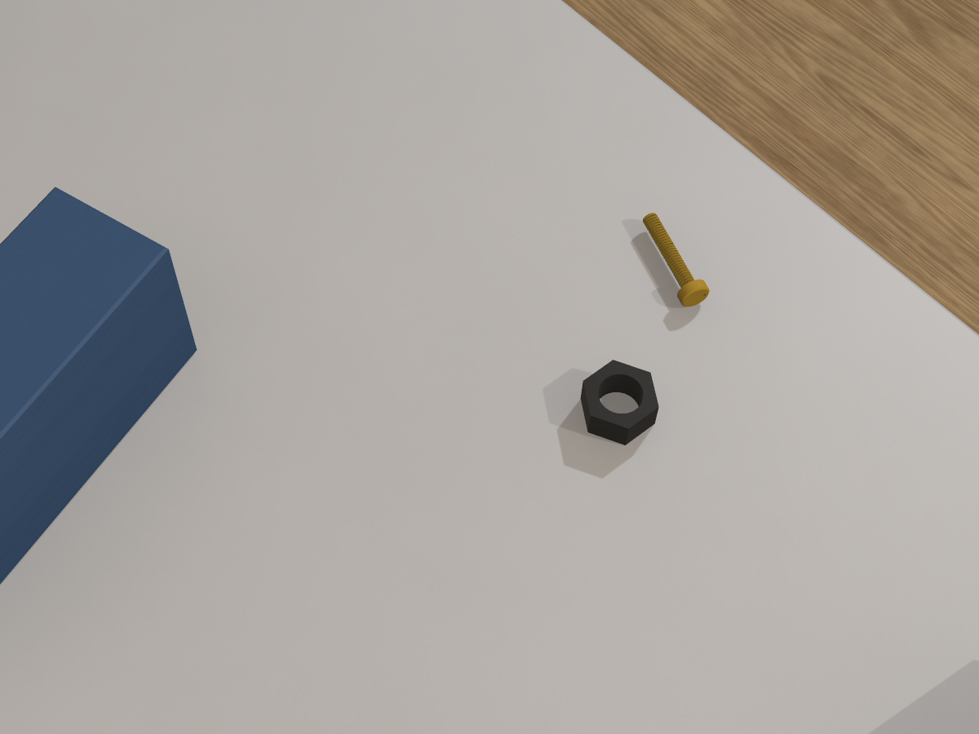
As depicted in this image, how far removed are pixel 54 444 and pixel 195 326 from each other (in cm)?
5.6

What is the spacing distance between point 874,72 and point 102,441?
4.304 feet

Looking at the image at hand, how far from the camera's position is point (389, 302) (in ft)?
1.225

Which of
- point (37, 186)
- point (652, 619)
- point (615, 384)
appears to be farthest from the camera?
point (37, 186)

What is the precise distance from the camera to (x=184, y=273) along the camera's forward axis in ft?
1.236

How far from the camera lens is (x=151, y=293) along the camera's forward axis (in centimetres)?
33.1

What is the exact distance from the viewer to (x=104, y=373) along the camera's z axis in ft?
1.082

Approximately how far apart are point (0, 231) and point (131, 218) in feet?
0.107

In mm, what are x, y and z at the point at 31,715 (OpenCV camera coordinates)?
(-96, 73, 319)

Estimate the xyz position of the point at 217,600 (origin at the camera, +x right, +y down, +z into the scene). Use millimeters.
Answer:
(-59, 51, 333)

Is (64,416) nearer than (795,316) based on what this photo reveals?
Yes

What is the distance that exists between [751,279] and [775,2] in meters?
1.267

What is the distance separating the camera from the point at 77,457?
0.337 metres

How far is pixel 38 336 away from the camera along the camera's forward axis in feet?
1.037

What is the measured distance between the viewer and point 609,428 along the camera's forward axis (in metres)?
0.351

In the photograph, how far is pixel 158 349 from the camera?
34.7 centimetres
